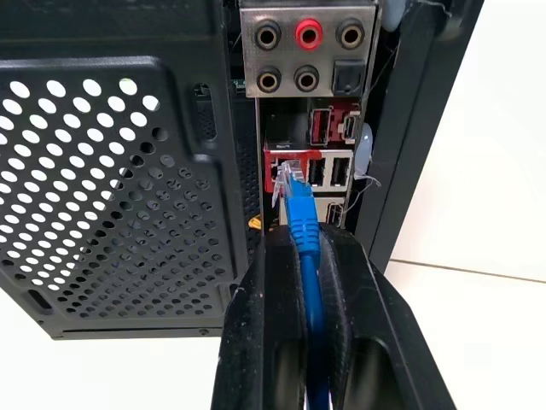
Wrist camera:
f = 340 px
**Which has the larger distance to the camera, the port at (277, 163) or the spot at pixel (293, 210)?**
The port at (277, 163), I'd say.

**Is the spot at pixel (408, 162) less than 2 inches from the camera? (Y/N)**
N

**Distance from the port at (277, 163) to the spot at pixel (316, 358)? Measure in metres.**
About 0.069 metres apart.

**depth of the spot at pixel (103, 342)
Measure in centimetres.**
It's about 20.8 centimetres away.

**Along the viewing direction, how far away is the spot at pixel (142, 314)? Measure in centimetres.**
Roughly 18.3 centimetres.

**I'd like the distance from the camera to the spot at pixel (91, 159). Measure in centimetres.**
Around 11.3 centimetres.

